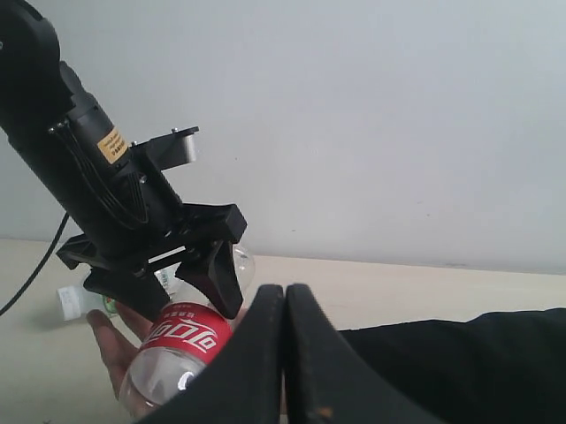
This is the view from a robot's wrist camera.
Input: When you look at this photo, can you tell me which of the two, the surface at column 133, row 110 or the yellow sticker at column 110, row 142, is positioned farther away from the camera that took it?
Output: The surface at column 133, row 110.
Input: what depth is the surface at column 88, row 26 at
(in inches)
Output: ~25.7 inches.
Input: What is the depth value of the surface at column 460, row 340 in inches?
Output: ~10.3 inches.
